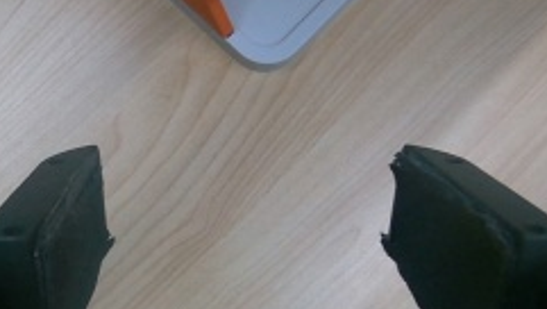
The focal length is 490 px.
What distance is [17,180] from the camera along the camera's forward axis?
0.242m

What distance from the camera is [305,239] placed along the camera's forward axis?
26.0 centimetres

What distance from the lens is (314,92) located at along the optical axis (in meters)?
0.275

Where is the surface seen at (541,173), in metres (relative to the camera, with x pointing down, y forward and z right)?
(0.011, 0.287, 0.145)

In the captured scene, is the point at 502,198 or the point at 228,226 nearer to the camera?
the point at 502,198

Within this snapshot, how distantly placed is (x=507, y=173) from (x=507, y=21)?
87 mm

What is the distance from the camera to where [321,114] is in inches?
10.77

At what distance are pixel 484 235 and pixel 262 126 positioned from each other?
19.1 centimetres

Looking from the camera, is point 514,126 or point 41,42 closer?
point 41,42

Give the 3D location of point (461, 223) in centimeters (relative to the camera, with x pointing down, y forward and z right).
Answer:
(1.2, 8.9, 3.2)

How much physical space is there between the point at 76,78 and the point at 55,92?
13 mm

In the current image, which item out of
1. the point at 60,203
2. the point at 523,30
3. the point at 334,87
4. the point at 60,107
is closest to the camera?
the point at 60,203

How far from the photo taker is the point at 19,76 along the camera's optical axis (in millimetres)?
252

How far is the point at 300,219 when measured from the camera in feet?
0.859

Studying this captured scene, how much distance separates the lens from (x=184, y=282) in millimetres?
247

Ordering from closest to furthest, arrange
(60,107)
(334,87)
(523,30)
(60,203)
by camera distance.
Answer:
(60,203)
(60,107)
(334,87)
(523,30)

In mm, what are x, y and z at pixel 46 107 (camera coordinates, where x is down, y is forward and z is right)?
(-25, 251, -120)

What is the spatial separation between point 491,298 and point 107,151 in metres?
0.212

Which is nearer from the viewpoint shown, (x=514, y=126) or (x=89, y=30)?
(x=89, y=30)

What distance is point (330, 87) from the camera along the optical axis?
277 mm

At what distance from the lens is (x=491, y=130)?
11.29 inches

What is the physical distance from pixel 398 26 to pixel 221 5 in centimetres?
10.4

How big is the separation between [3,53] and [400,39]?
0.217 meters
